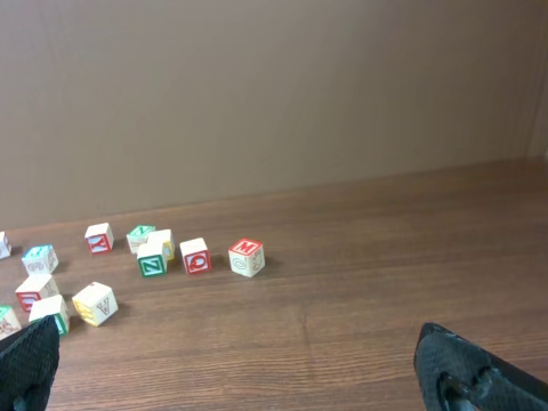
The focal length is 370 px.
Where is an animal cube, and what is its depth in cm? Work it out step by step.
Location: (95, 301)
Endpoints: (81, 315), (111, 290)
Size in pixels = √((111 − 81)² + (315 − 290)²) = 39 px
Actual size ≈ 4.0 cm
Depth = focal length × actual size ÷ size in pixels = 370 × 4.0 ÷ 39 = 37.9 cm
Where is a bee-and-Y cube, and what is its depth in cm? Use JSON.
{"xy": [39, 287], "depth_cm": 41.6}
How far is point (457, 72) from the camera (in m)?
0.57
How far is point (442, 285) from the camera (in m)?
0.37
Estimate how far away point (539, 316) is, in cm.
32.3
